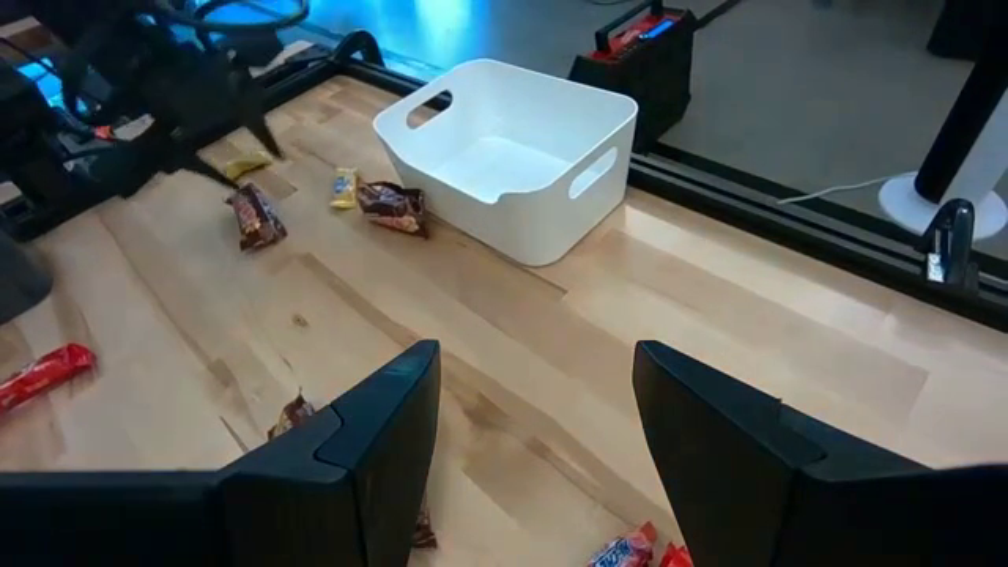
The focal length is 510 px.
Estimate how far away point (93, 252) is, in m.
0.51
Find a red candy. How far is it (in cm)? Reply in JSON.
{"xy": [68, 361], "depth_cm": 39.3}
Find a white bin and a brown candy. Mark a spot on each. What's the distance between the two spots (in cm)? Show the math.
White bin: at (515, 159), depth ≈ 49.4 cm
Brown candy: at (394, 207), depth ≈ 43.5 cm
Gap in the image plane ≈ 11.8 cm
Depth gap = 49.4 - 43.5 = 5.9 cm
Straight-line distance = √(gap in the image plane² + depth gap²) = √(11.8² + 5.9²) = 13.2 cm
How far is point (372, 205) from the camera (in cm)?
45.3
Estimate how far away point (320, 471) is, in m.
0.06
